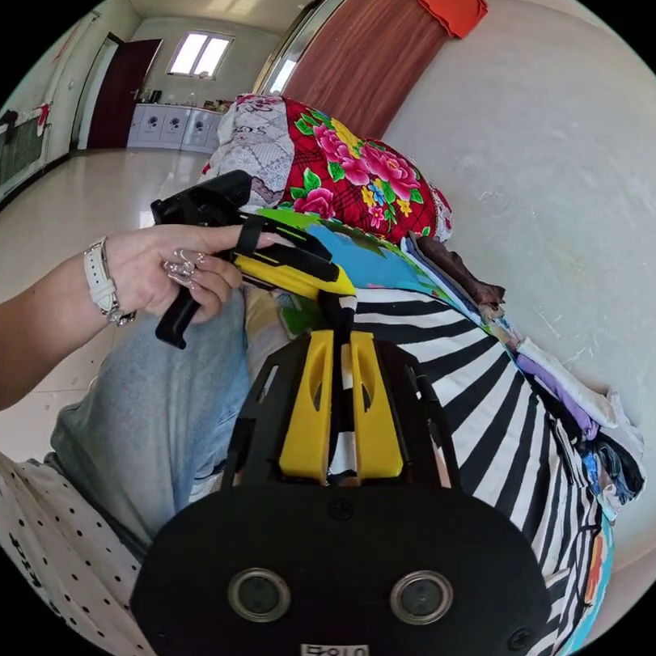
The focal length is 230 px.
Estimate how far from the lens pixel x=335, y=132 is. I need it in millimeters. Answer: 688 mm
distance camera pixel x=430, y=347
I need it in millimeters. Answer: 411 mm
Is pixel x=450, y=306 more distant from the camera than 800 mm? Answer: no
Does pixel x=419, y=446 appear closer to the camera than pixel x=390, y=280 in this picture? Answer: yes
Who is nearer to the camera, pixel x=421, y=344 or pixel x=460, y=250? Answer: pixel x=421, y=344
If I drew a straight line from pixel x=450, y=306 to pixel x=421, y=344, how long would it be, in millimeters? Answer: 308 mm
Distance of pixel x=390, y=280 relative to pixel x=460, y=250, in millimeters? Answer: 804 mm
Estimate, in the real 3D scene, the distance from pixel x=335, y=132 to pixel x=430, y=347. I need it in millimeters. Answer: 856 mm
